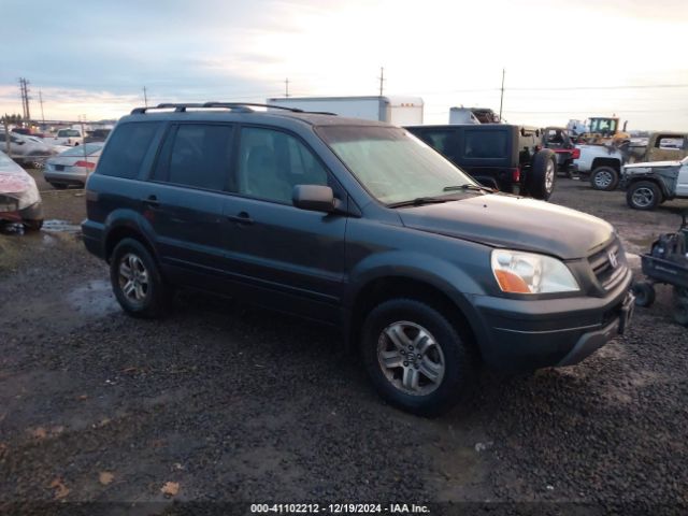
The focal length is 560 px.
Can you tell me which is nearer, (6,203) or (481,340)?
(481,340)

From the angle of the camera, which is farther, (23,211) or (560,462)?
(23,211)

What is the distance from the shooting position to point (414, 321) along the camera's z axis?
3.45 metres

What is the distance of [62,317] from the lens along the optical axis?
5441mm

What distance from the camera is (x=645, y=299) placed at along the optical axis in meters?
5.80

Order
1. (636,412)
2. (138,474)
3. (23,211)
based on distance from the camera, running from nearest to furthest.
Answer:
(138,474) → (636,412) → (23,211)

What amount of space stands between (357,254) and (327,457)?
4.05ft

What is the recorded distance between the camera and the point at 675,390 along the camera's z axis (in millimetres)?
3918

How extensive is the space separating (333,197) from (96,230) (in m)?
2.94

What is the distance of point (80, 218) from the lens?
11.3 metres

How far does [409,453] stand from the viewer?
3174mm

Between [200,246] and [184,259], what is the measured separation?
25 centimetres

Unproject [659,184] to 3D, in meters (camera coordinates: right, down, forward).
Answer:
(7.68, -1.79, 13.72)

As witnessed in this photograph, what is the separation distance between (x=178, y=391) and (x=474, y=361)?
201 cm

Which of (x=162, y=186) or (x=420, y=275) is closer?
(x=420, y=275)

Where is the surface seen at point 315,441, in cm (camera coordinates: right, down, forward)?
(-17, 107, 328)

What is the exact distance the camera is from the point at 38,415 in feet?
11.7

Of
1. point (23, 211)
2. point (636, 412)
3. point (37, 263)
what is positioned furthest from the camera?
point (23, 211)

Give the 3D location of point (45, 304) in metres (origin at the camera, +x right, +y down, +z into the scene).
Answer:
(-3.10, 0.49, 5.86)

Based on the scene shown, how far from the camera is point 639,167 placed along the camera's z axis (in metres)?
14.1

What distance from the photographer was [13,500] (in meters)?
2.75

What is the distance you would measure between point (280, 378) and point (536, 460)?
1.82m

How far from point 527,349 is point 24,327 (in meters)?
4.46
